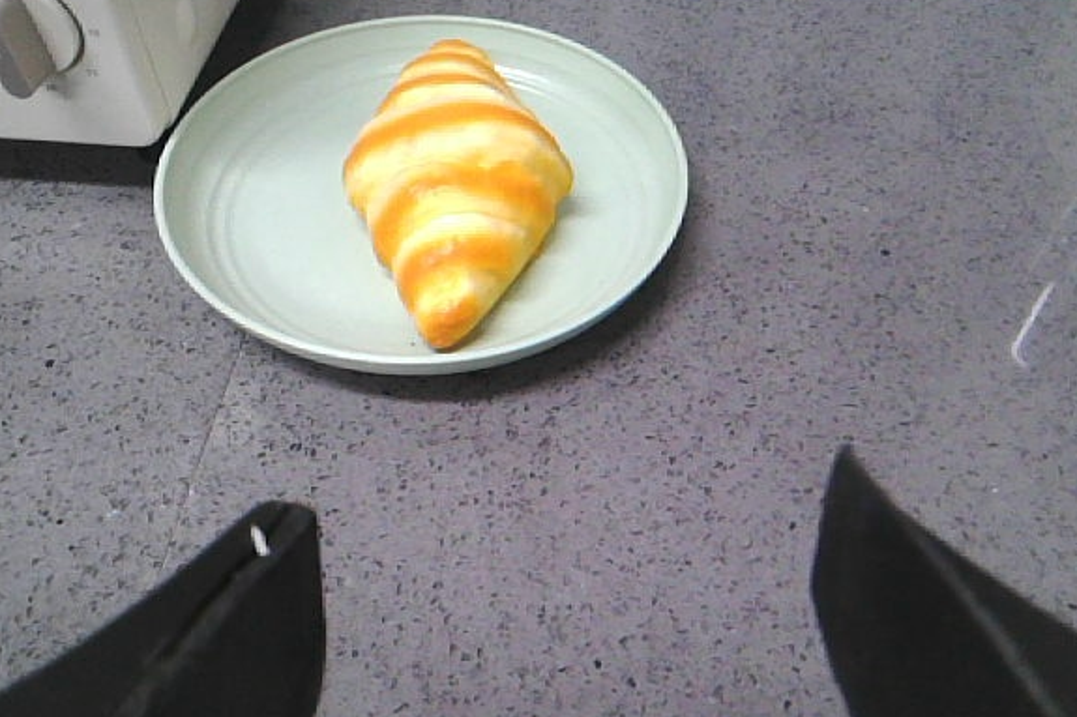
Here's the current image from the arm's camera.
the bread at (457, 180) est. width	7.4 centimetres
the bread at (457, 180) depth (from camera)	31.6 centimetres
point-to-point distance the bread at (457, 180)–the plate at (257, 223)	9.0 centimetres
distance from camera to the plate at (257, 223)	35.5 centimetres
